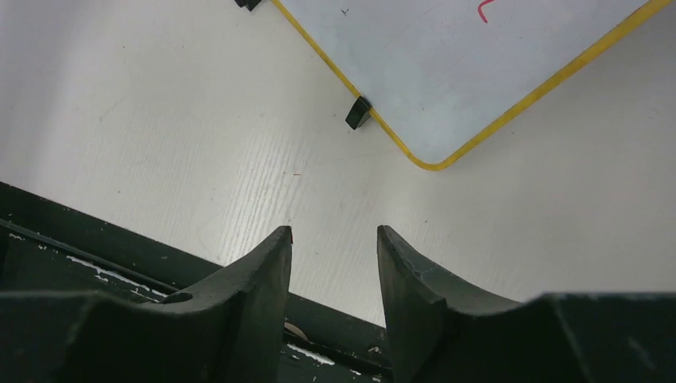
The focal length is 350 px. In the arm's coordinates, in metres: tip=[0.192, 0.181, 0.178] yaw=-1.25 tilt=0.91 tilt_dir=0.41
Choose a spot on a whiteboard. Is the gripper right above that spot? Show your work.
Whiteboard: pixel (449, 61)
Where the gripper would land: (355, 213)
Error right in the picture ≈ 0.065 m
Error up in the picture ≈ 0.102 m
Picture right, in the arm's axes = (cos(yaw), sin(yaw)) = (cos(-1.25), sin(-1.25)) = (0.315, -0.949)
Picture up, in the arm's axes = (-sin(yaw), cos(yaw)) = (0.949, 0.315)
Move = error right × picture right + error up × picture up = 0.065 × (0.315, -0.949) + 0.102 × (0.949, 0.315) = (0.117, -0.030) m
Target = tip + move = (0.192, 0.181) + (0.117, -0.030) = (0.309, 0.151) m
Length of the move = √(0.117² + (-0.030)²) = 0.121 m
Lined up (within 0.02 m)? 0.121 ≥ 0.02, so no
